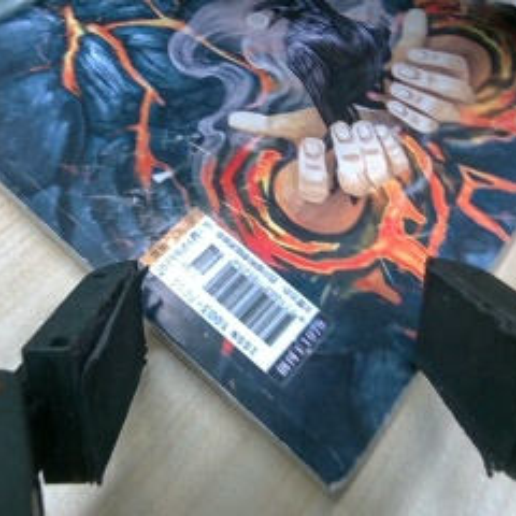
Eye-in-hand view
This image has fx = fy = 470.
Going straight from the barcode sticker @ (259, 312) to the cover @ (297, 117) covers 6 centimeters.
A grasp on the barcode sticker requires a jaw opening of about 2 centimeters.
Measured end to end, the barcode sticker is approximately 4 centimeters.
